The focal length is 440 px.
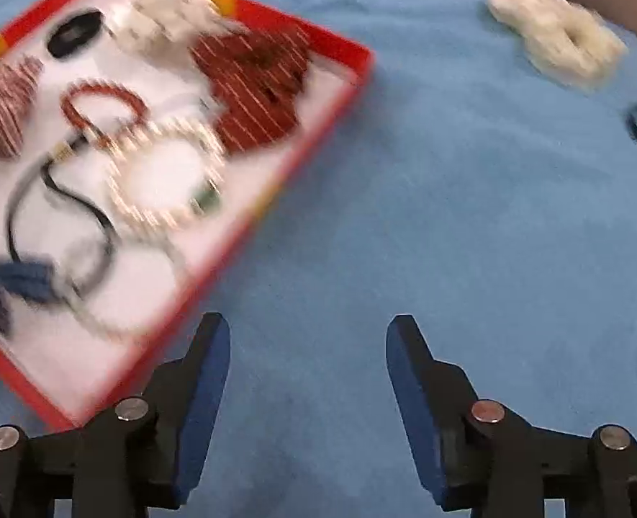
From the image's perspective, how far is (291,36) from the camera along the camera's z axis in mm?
241

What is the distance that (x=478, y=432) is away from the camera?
0.240 feet

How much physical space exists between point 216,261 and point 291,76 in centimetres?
11.5

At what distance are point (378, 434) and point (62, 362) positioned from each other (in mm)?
145

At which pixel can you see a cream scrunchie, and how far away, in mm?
(559, 37), 275 mm

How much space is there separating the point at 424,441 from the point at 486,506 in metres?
0.024

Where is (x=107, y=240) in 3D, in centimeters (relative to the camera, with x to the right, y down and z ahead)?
(-10.4, -0.7, 20.2)

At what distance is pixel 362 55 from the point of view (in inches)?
9.82

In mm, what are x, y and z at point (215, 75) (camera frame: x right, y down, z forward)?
(-58, -102, 229)

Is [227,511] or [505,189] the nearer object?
[227,511]

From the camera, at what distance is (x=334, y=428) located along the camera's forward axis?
179mm

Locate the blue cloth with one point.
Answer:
(530,289)

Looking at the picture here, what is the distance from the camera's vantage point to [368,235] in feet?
0.722

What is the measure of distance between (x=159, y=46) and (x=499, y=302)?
0.256 metres

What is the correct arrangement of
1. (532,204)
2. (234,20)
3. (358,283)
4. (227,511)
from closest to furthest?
(227,511) → (358,283) → (532,204) → (234,20)

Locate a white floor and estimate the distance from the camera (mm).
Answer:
(86, 367), 178 mm

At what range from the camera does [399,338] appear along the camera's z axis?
107mm

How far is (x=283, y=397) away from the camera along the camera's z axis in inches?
7.24

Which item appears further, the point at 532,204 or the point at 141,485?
the point at 532,204

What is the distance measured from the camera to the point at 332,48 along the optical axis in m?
0.257
